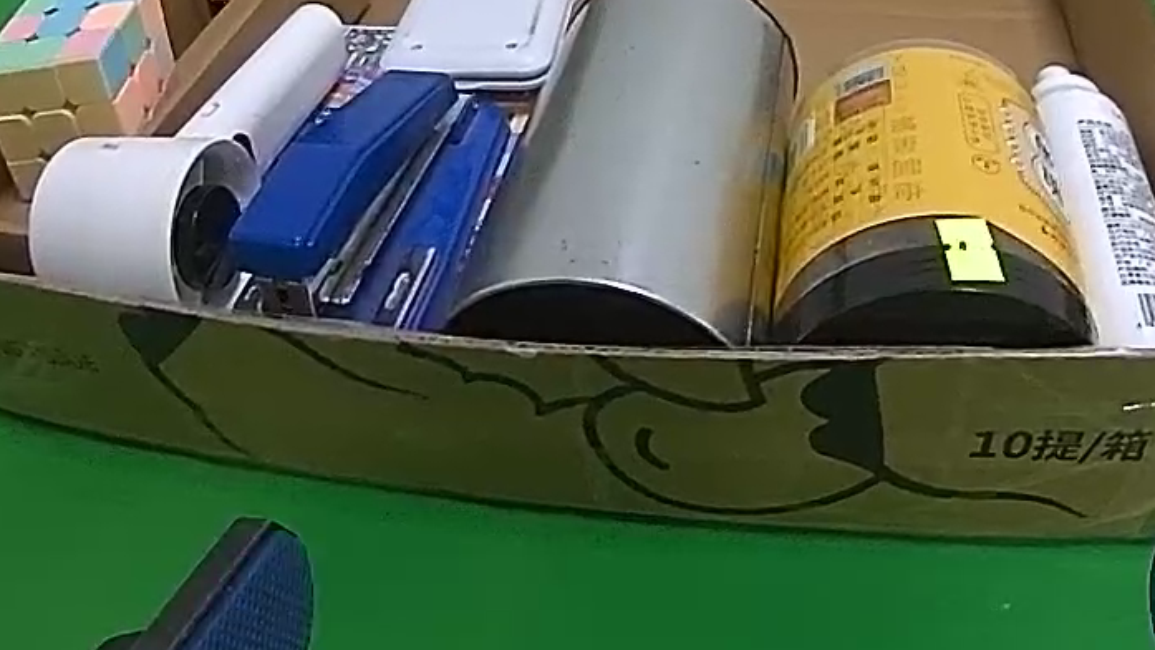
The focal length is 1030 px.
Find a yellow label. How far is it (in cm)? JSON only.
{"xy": [912, 130], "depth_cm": 27.8}
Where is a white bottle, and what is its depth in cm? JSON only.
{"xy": [1142, 310], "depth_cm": 26.7}
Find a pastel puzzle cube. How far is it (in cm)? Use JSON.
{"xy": [75, 63], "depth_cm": 29.0}
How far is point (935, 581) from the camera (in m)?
0.261
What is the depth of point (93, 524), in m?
0.271
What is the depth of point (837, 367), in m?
0.229
